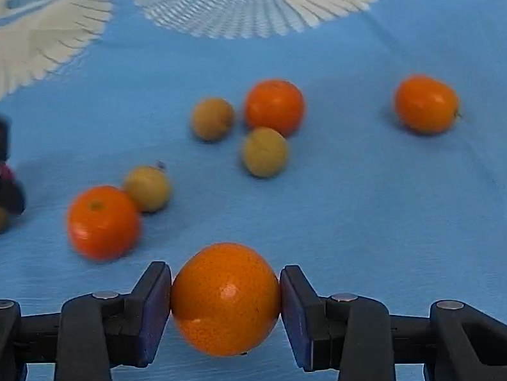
How wide should I open the fingers to get around the fruit at 225,295 (m)? Answer in JSON.
Answer: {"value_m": 0.031}
Find the depth of the fruit at 225,295. Use m. Answer in JSON.
Answer: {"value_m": 0.122}
